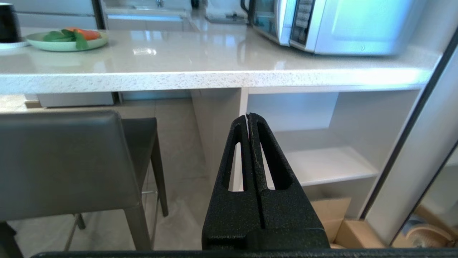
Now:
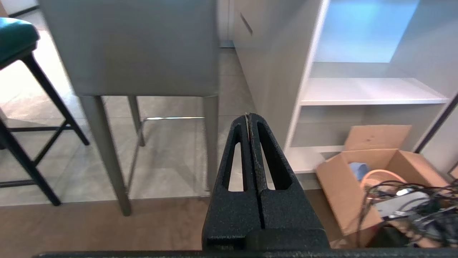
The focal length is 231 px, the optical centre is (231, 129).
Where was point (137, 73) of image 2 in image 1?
[40, 199]
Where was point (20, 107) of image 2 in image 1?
out of view
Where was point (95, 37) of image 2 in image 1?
out of view
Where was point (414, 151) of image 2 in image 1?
[359, 218]
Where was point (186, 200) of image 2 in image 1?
out of view
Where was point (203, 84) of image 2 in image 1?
[121, 200]
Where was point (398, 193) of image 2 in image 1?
out of view
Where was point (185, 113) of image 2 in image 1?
hidden
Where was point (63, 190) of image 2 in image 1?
out of view
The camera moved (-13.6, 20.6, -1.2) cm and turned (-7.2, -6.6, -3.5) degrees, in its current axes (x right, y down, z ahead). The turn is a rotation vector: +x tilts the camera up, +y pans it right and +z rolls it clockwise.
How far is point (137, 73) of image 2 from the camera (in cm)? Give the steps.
Same point in image 1: (40, 199)
Lens distortion: small
With the camera's turn undone = (40, 199) rotated by (7.2, 6.6, 3.5) degrees = (82, 154)
Disparity in y = 154 - 73 = 81 px
Pixels from centre = 154 - 129 = 25 px
Depth = (focal length * move down - pixels from centre * move ahead) / disparity = (231 * 20.6 - 25 * (-1.2)) / 81 = (4758.6 - (-30)) / 81 = 4788.6 / 81 = 59.1 cm
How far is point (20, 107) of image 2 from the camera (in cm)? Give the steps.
Same point in image 1: out of view, so can't triangulate
Depth by eye ~ 147.1 cm
